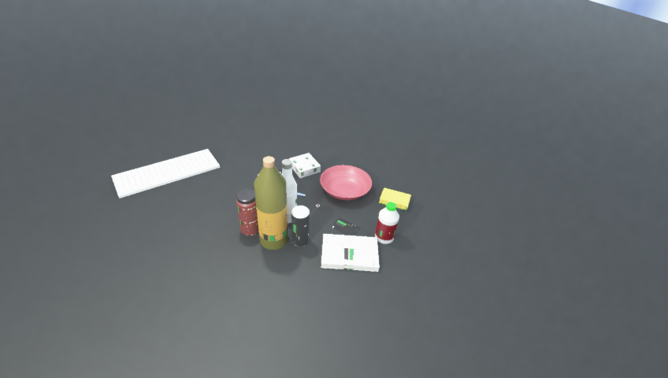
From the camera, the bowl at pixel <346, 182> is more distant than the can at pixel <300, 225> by 0.32 m.
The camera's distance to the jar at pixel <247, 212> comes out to 1.07 m.
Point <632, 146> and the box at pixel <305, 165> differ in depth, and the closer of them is the box at pixel <305, 165>.
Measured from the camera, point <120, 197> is 1.23 m away.
